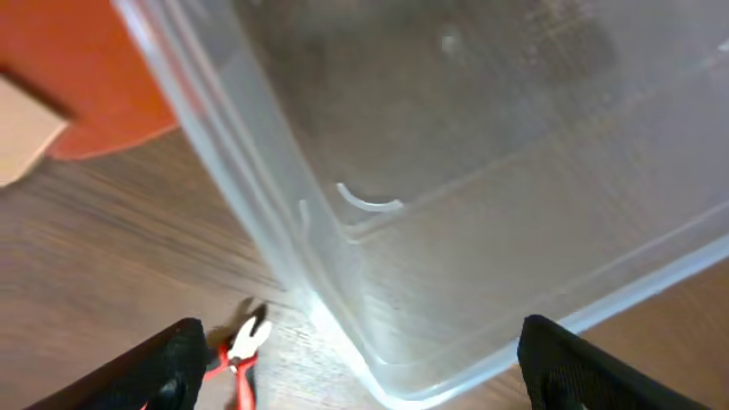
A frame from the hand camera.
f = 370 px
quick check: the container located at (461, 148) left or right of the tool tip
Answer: Looks like right.
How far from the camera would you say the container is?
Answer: 207 mm from the camera.
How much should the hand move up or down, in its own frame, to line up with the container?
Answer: The container is 10 mm up.
